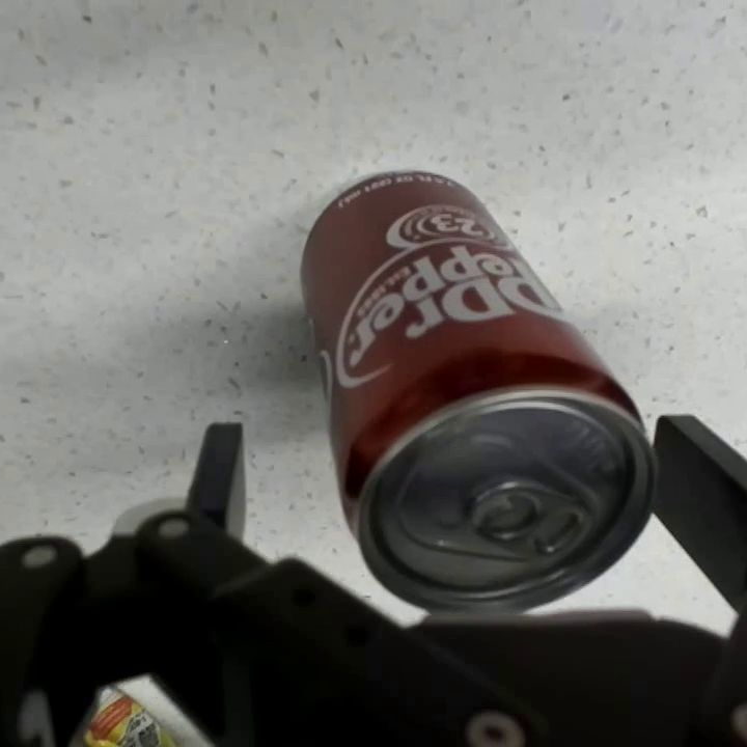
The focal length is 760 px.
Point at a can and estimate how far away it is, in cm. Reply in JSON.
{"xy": [490, 444], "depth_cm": 12.7}
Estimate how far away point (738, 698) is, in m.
0.073
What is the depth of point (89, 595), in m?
0.110
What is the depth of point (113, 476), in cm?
25.4
